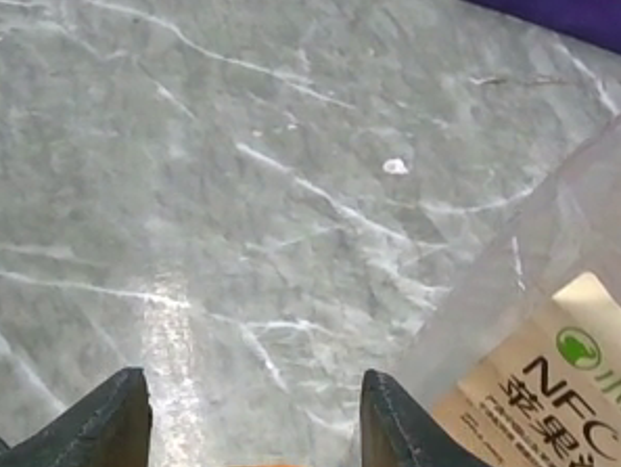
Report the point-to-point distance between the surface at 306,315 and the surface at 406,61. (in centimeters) 14.3 centimeters
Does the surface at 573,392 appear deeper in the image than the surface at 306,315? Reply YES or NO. NO
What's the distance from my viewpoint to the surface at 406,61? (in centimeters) 39.4 centimeters
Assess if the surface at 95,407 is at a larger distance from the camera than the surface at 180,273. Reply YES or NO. NO
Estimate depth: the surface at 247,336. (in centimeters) 30.9 centimeters
